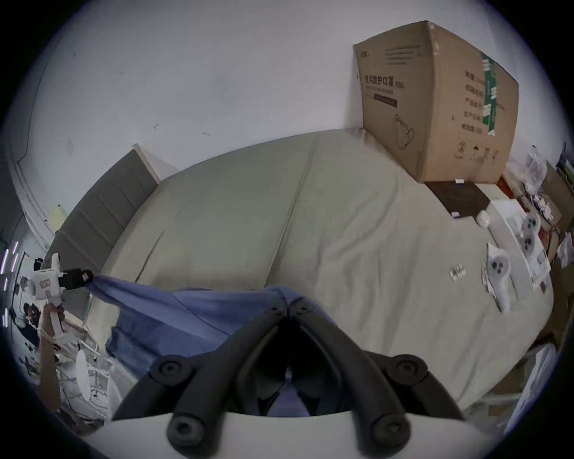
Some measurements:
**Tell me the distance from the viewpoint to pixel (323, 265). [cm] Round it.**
I'd estimate 32 cm.

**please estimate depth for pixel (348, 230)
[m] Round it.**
0.36 m from the camera.

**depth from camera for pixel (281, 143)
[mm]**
Estimated at 808 mm.

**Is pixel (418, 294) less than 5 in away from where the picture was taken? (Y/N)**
N.

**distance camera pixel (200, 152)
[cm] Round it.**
Its depth is about 96 cm.

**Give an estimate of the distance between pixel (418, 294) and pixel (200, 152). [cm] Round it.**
~125 cm

